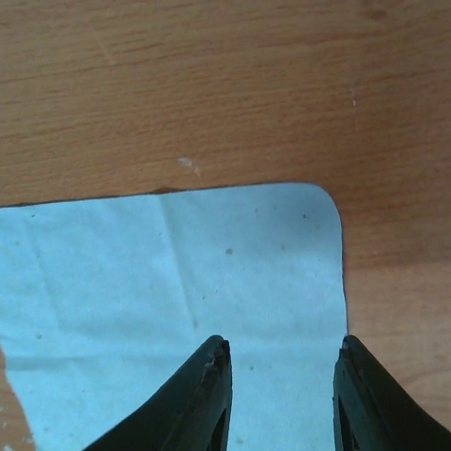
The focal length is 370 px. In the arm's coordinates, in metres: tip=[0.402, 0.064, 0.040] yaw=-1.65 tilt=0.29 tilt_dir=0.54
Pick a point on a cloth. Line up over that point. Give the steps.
Cloth: at (104, 290)
Spot straight below the gripper: (297, 301)
Error right in the image ≈ -0.071 m
Error up in the image ≈ -0.001 m
Image right, in the arm's axes = (cos(yaw), sin(yaw)) = (cos(-1.65), sin(-1.65)) = (-0.079, -0.997)
Image up, in the arm's axes = (-sin(yaw), cos(yaw)) = (0.997, -0.079)
Move = error right · image right + error up · image up = -0.071 · (-0.079, -0.997) + (-0.001) · (0.997, -0.079) = (0.005, 0.071) m
Goal = tip + move = (0.402, 0.064) + (0.005, 0.071) = (0.407, 0.135) m
Distance to move = √(0.005² + 0.071²) = 0.071 m
Lined up to begin with (within 0.02 m)? 0.071 ≥ 0.02, so no
